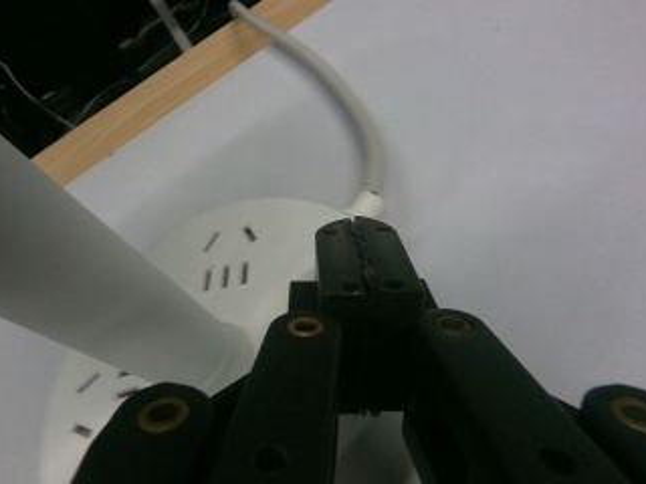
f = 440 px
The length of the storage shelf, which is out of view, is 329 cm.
1. Find which of the surface at 190,75 and the surface at 481,359 lies farther from the camera.
surface at 190,75
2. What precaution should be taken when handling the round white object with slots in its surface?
It should be moved gently, without pulling or straining the attached cable.
3. distance from camera to the surface at 140,41? Answer in meters.
1.478
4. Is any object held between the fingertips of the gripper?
No object is visible between the fingertips of the gripper.
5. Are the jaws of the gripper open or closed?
The jaws of the gripper are closed.
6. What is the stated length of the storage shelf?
329 cm
